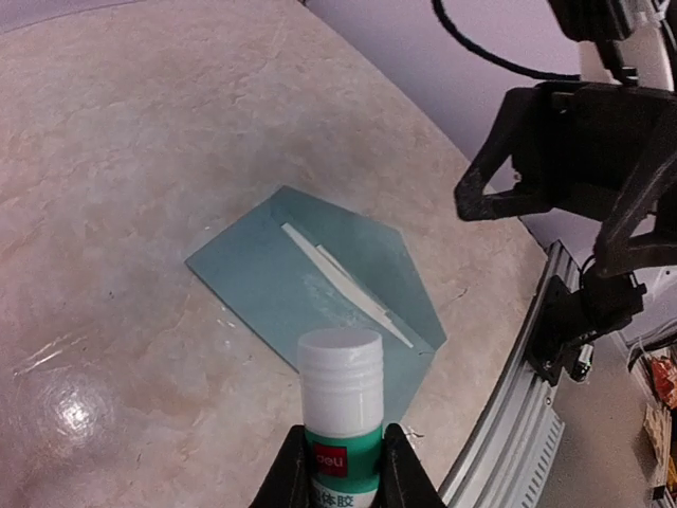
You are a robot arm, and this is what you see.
Prompt: Who is nearer to the camera, the letter strip at pixel <349, 284> or the white-capped green glue stick at pixel <341, 386>? Reply in plain English.
Response: The nearer one is the white-capped green glue stick.

Prompt: Say the depth of the metal rail at pixel <508, 424>. Reply in plain English.
Response: Approximately 35.0 centimeters.

Prompt: What's the camera depth reading for the envelope at pixel <276, 279>? Reply in plain English.
Response: It's 30.6 centimeters away.

